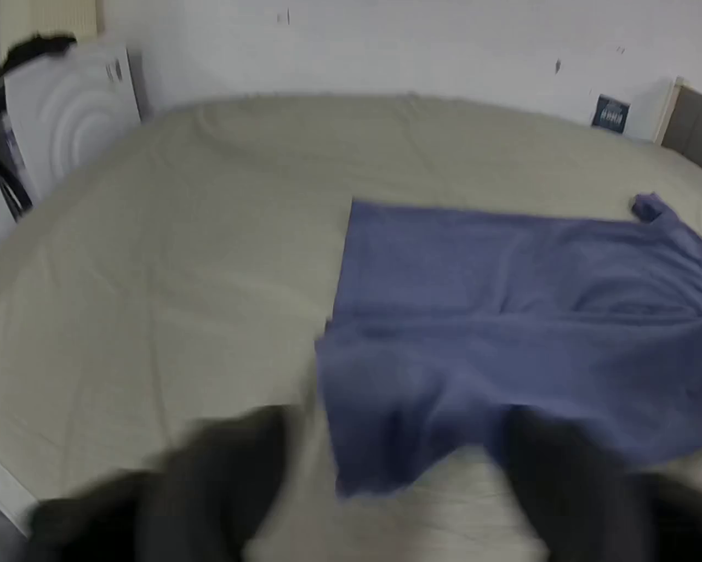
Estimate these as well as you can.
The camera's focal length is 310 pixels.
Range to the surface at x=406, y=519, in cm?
15.0

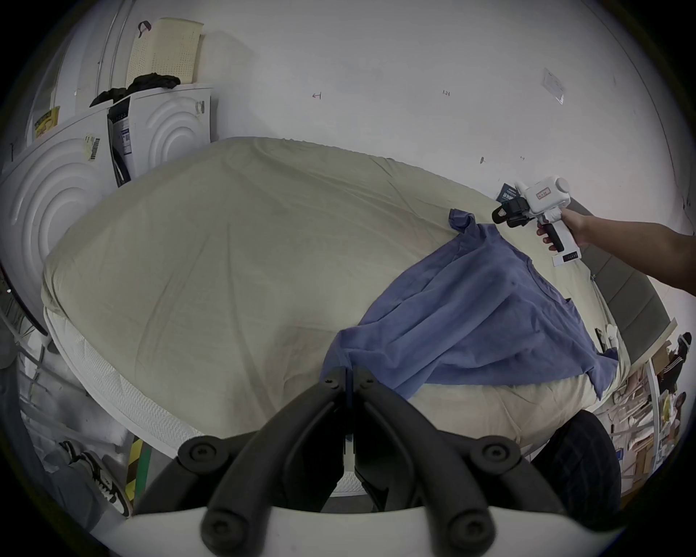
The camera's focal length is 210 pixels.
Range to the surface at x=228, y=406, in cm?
13.4

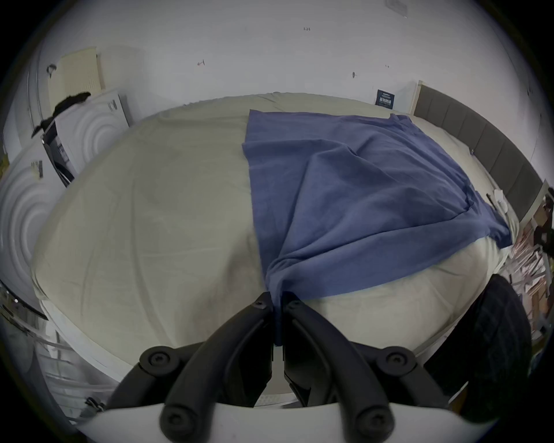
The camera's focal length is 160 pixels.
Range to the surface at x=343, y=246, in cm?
13.3

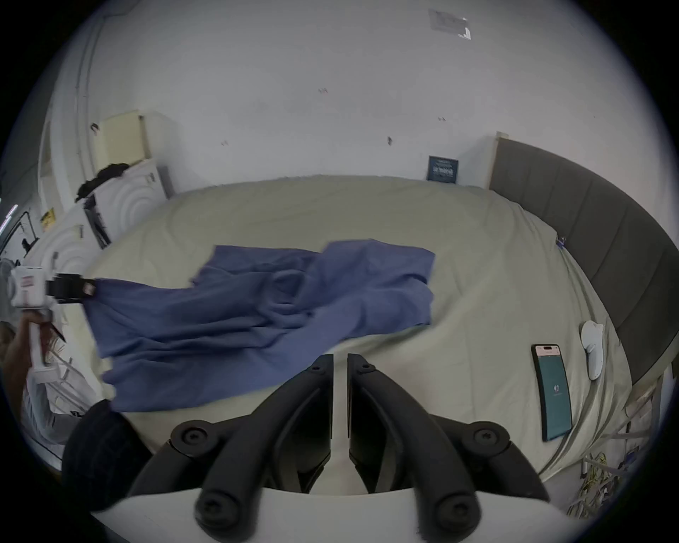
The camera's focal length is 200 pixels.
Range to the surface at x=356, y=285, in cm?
32.0

